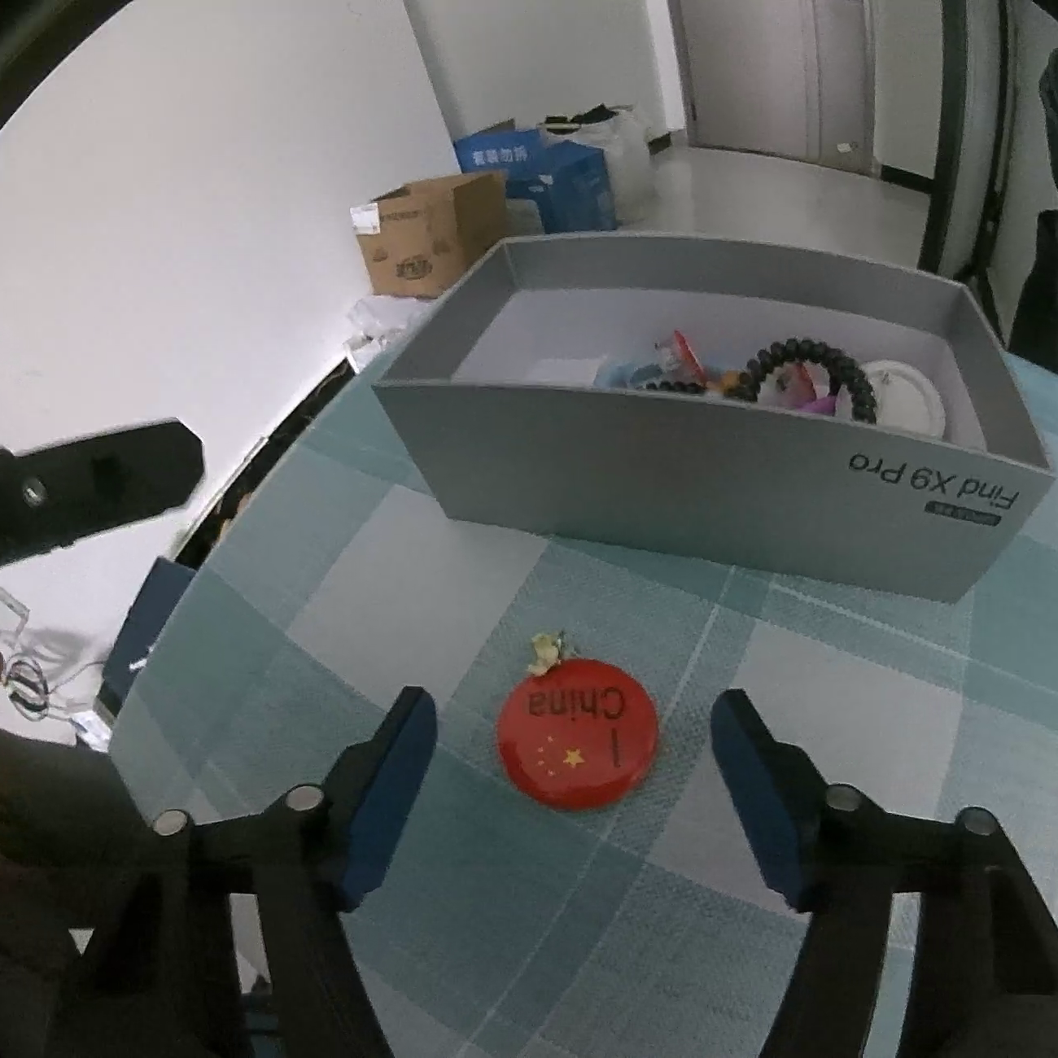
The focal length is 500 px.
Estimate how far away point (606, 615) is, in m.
0.15
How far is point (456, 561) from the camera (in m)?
0.17
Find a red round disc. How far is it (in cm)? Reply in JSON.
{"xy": [579, 729], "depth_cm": 12.5}
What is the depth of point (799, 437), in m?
0.10
